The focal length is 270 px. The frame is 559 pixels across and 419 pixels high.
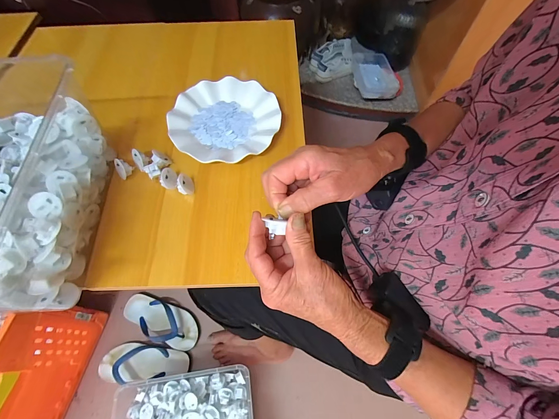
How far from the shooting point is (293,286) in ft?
0.842

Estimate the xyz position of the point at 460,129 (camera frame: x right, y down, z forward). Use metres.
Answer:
(0.205, -0.091, 0.305)

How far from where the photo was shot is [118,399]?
0.590 metres

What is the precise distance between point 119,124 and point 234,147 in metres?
0.220

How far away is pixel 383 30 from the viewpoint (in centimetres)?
118.1

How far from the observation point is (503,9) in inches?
28.64

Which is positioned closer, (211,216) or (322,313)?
(322,313)

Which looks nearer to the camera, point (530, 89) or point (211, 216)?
point (530, 89)

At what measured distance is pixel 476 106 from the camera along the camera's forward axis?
0.271 meters

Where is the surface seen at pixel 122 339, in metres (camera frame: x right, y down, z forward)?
(-0.456, 0.380, 0.781)

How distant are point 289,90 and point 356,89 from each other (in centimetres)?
43.2

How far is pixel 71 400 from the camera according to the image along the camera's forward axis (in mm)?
700

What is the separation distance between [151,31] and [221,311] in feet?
2.186

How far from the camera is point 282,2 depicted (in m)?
1.016

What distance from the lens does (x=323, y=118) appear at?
1.345 metres

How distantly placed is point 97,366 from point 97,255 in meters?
0.584

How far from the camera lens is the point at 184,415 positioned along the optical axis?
0.568 meters

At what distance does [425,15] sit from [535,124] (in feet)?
3.599

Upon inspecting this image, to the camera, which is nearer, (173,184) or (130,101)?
(173,184)

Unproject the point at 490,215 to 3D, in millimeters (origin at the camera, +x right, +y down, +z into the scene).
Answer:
(172, 5, 218)

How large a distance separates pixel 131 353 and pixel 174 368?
0.404 ft

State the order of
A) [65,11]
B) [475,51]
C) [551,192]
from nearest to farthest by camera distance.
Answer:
[551,192] → [65,11] → [475,51]

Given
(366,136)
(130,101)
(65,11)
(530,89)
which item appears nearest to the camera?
(530,89)
